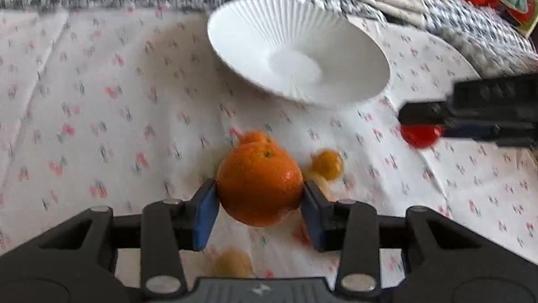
Since the white ribbed bowl at (x=303, y=53) won't move, the red tomato at (x=419, y=135) must go to the left in the image to meet it.
If the robot picked up the red tomato at (x=419, y=135), it would carry it to the cherry-print cloth at (x=38, y=119) by moving it to the left in the frame.
Left/right direction to push the cherry-print cloth at (x=38, y=119) to the orange at (x=258, y=180): right.
The way the cherry-print cloth at (x=38, y=119) must go, vertically in the frame, to land at the orange at (x=258, y=180) is down.
Looking at the image, the white ribbed bowl at (x=303, y=53) is positioned relative to the orange at (x=258, y=180) in this vertical direction: up.
The depth of the orange at (x=258, y=180) relative to the cherry-print cloth at (x=38, y=119), from the camera's perspective: closer.
